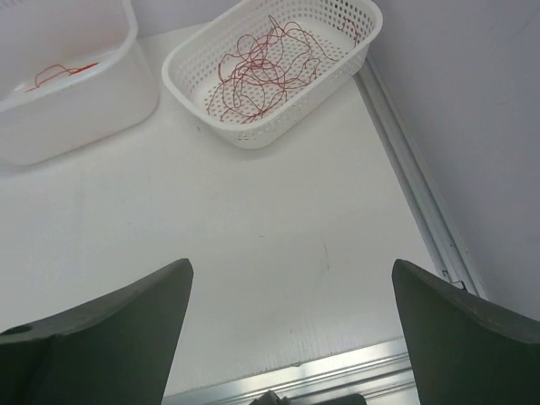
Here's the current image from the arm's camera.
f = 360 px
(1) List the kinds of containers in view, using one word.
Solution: Baskets
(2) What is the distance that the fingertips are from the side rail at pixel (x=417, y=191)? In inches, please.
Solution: 17.4
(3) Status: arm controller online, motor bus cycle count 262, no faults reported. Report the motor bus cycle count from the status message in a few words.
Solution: 262 cycles
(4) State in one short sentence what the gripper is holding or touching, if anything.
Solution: The gripper isn't holding anything.
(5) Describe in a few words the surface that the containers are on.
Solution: A white tabletop with metal edging
